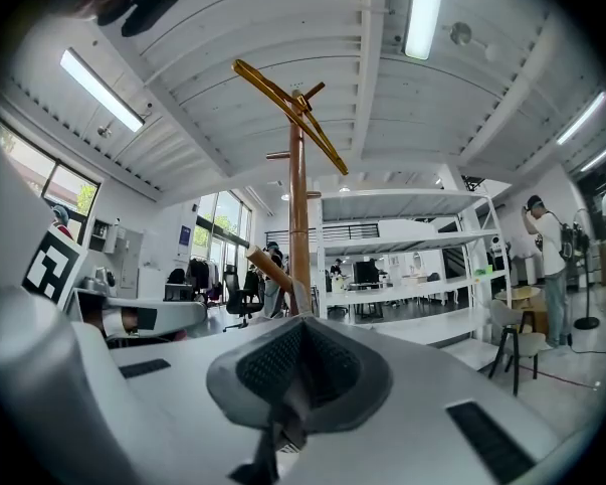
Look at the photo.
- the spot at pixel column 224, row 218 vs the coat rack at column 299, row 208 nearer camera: coat rack at column 299, row 208
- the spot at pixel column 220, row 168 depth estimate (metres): 2.04
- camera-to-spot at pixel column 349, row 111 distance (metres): 1.40
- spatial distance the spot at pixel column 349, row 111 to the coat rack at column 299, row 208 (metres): 1.94
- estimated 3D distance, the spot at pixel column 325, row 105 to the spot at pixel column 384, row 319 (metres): 3.63
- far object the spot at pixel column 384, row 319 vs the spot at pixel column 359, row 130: spot at pixel column 384, row 319
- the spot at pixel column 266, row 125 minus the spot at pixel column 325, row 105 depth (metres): 0.25
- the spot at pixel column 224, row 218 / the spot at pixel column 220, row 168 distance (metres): 3.33
